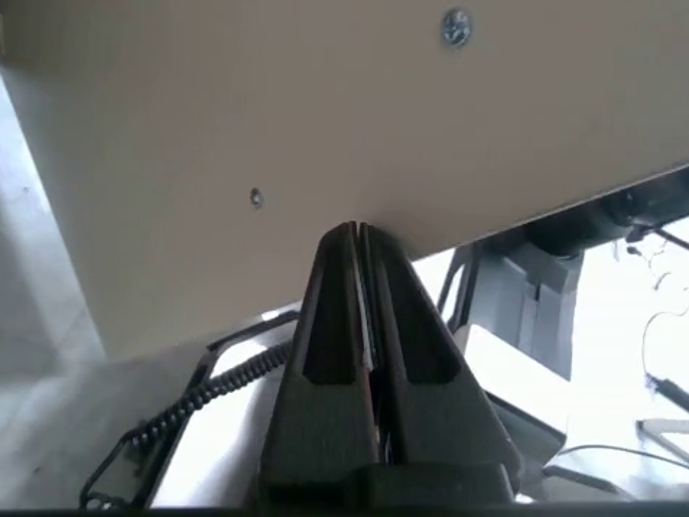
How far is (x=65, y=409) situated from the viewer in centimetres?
60.1

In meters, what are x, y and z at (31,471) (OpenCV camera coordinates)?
(-0.393, 0.267, 0.564)

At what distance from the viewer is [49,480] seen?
1.883 feet

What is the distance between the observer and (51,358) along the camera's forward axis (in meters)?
0.602

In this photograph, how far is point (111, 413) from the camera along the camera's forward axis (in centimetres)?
63.6

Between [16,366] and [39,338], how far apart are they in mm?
42

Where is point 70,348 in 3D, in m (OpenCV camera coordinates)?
(-0.372, 0.123, 0.618)

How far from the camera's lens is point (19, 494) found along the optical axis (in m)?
0.552

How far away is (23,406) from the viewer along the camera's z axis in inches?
22.53

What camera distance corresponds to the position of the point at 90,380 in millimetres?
624

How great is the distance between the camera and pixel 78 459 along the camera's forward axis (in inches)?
23.58

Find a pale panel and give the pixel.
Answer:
(224, 114)

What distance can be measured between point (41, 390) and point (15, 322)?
94 millimetres
